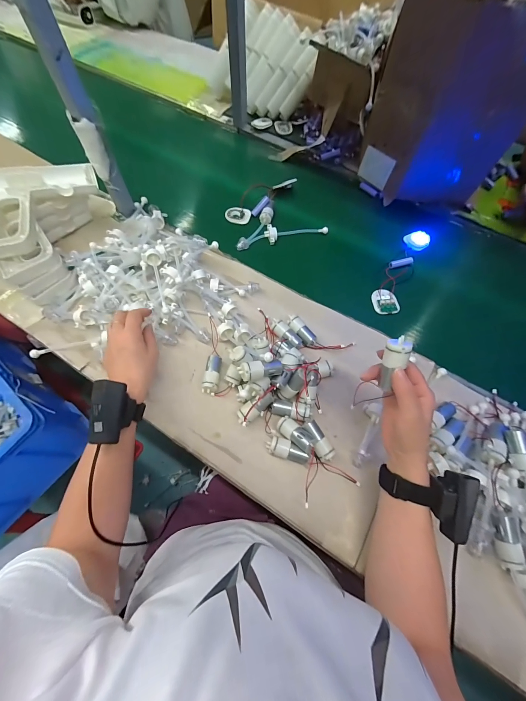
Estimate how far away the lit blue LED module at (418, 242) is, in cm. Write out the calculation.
Edges: (402, 241), (430, 241)
Physical span ≈ 6.3 cm
Apparent span = 430 − 402 = 28 px
Focal length ≈ 280 px
Distance = focal length × physical span ÷ apparent span = 280 × 6.3 ÷ 28 = 63.0 cm
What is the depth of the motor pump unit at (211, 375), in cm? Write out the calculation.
Edges: (216, 353), (208, 393)
Physical span ≈ 6.9 cm
Apparent span = √((216 − 208)² + (393 − 353)²) = 41 px
Distance = focal length × physical span ÷ apparent span = 280 × 6.9 ÷ 41 = 47.1 cm
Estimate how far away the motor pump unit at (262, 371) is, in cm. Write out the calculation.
Edges: (238, 373), (283, 366)
Physical span ≈ 6.6 cm
Apparent span = √((283 − 238)² + (373 − 366)²) = 46 px
Distance = focal length × physical span ÷ apparent span = 280 × 6.6 ÷ 46 = 40.2 cm
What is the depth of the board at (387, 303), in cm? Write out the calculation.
Edges: (371, 301), (398, 301)
Physical span ≈ 5.4 cm
Apparent span = 398 − 371 = 27 px
Distance = focal length × physical span ÷ apparent span = 280 × 5.4 ÷ 27 = 56.0 cm
